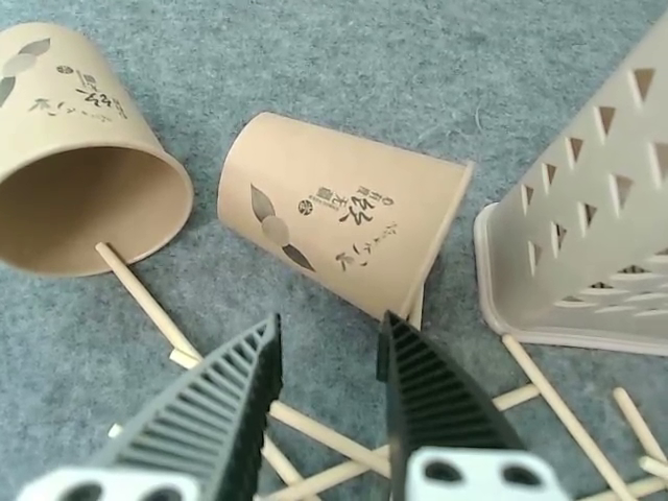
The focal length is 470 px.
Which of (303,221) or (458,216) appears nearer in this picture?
(303,221)

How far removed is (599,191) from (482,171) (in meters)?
0.104

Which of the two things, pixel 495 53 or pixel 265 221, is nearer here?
pixel 265 221

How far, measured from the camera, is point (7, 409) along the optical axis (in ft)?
0.586

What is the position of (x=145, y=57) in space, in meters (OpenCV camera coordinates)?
(-0.101, -0.104, 0.254)

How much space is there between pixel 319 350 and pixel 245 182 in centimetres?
7.7

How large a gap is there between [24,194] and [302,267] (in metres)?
0.120

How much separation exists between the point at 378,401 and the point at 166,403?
0.118 metres

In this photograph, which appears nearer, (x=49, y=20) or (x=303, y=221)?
(x=303, y=221)

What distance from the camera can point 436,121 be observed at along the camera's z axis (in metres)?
0.258

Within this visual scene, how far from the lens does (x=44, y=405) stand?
0.592 ft

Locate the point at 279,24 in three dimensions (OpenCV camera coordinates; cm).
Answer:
(-3.1, -13.2, 27.4)

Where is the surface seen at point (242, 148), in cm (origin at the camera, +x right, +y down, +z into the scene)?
(-3.4, -3.9, 17.7)

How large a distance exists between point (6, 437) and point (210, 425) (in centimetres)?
13.7

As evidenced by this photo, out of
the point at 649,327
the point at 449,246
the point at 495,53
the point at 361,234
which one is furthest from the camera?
the point at 495,53

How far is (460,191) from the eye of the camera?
15.7 centimetres

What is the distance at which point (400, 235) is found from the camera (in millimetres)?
156

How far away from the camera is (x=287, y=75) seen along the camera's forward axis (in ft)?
0.852

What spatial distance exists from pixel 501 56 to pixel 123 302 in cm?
24.9

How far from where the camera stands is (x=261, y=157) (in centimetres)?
17.4

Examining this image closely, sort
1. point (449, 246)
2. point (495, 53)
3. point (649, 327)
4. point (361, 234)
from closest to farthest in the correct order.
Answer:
1. point (361, 234)
2. point (649, 327)
3. point (449, 246)
4. point (495, 53)

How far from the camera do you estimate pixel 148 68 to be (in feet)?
0.826

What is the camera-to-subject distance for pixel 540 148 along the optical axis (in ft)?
0.847
